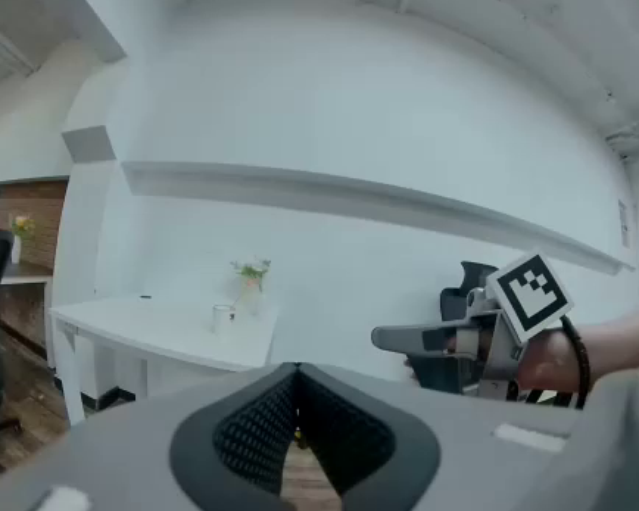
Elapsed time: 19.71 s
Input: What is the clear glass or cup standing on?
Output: It is standing on the white table.
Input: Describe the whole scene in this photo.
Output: The photo shows a bright room with tall white walls, seen past dark gripper fingers at the bottom edge. A white table stands near the wall on the left. On the right, a person's arm with a dark wristband is by a handheld device that carries a black-and-white square marker.
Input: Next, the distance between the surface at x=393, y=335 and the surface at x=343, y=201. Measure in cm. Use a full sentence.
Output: The actual distance between the surface at x=393, y=335 and the surface at x=343, y=201 is close to 103.7 centimeters.
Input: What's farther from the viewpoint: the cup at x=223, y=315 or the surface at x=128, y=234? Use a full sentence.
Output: Comparing the surface at x=128, y=234 and the cup at x=223, y=315, the more distant object is the surface at x=128, y=234.
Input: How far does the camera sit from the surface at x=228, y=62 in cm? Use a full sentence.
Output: The distance from the camera to the surface at x=228, y=62 is 100.3 centimeters.
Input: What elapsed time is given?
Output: 19.71 s
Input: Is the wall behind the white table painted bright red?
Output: No, the wall behind the table is white.
